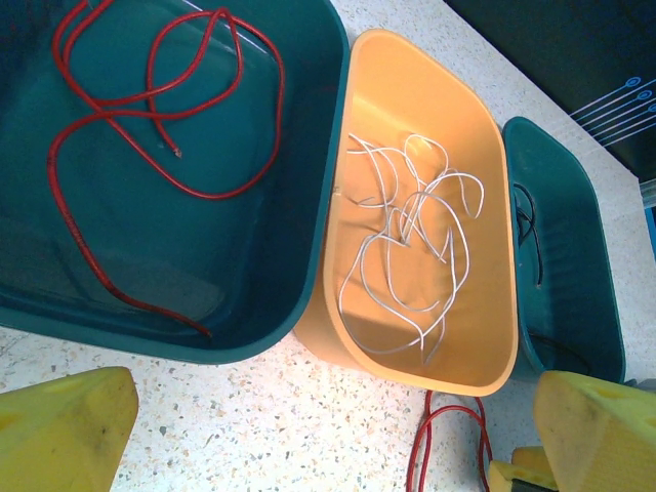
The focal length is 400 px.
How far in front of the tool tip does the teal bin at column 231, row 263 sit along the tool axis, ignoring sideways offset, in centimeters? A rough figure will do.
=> Still 14 centimeters.
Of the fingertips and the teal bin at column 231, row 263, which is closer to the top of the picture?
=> The teal bin at column 231, row 263 is closer to the top edge than the fingertips.
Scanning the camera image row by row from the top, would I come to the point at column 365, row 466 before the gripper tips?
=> No.
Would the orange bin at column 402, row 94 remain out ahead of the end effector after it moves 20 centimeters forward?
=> yes
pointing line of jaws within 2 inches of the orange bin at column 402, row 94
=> no
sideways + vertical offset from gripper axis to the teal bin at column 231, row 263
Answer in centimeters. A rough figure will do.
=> Move the gripper 6 centimeters to the left and 4 centimeters down.
